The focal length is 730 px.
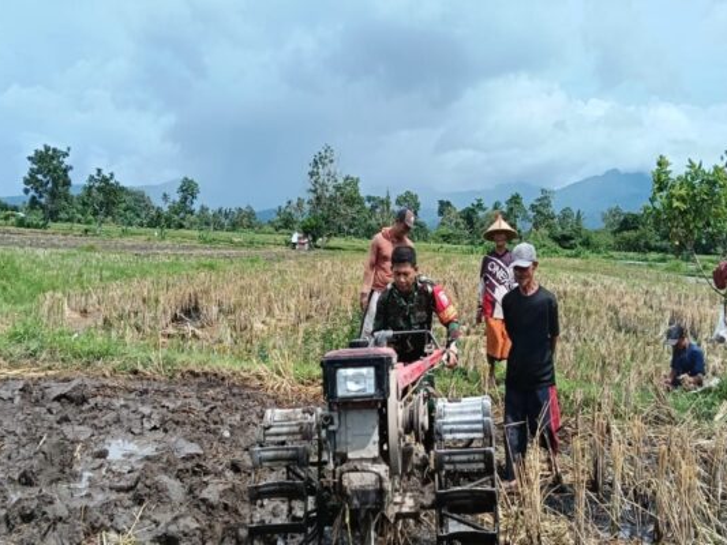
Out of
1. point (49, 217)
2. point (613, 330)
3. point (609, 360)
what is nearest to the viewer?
point (609, 360)

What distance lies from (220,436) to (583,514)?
305cm

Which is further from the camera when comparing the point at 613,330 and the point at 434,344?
the point at 613,330

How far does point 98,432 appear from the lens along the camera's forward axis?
592 centimetres

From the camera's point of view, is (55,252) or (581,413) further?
(55,252)

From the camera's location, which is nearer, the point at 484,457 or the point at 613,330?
the point at 484,457

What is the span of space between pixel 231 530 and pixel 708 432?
3.90 m

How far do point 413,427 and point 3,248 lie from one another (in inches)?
1063

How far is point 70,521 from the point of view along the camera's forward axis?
163 inches

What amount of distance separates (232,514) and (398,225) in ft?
9.43

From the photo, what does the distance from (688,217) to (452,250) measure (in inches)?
1373

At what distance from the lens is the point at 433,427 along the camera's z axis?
401 centimetres

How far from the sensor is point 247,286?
557 inches

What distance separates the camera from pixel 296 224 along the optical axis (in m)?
58.8

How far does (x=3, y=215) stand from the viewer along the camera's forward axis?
66.0 metres

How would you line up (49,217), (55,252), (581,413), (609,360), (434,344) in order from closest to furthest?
1. (434,344)
2. (581,413)
3. (609,360)
4. (55,252)
5. (49,217)

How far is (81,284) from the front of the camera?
15338mm

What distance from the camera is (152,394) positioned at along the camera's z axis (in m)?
7.02

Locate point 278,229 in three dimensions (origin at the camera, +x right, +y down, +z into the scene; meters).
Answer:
(-8.33, -4.24, 72.25)

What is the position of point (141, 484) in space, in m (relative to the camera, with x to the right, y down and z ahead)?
(-1.41, 1.35, 4.67)

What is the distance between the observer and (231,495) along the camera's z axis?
4.63 m

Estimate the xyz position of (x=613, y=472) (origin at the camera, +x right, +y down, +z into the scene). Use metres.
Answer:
(1.63, 1.30, 4.72)

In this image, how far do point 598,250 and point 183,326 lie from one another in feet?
138
